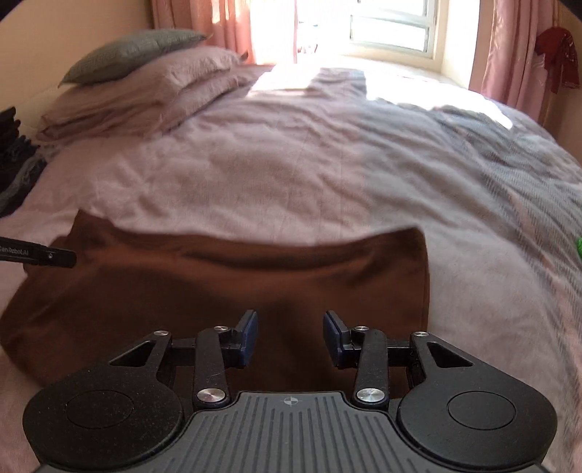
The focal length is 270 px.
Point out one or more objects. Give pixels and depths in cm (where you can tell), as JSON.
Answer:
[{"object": "bright window", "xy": [393, 28]}, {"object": "grey-green cushion", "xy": [134, 50], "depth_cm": 50.7}, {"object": "garment", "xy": [218, 291], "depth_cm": 22.6}]

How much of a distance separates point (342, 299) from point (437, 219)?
0.674 feet

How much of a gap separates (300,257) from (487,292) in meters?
0.19

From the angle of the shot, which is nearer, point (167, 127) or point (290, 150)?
point (290, 150)

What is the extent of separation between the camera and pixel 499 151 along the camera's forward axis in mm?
492

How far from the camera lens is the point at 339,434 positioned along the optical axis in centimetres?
4.7

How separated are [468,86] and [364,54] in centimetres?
100.5

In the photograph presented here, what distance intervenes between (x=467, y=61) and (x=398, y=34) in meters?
0.79

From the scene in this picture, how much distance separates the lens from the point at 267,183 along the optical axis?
15.18 inches

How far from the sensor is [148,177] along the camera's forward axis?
1.422 ft

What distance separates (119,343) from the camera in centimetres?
18.8

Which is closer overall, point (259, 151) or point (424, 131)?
point (259, 151)

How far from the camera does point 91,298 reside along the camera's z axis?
22.2 centimetres

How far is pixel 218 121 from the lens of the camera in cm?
59.4

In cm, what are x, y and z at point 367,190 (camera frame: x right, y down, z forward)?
(10.7, -8.6, 36.3)

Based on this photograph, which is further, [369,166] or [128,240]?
[369,166]

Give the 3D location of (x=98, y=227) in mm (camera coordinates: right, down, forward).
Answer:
(-257, -34, 299)

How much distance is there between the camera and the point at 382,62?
1.79m
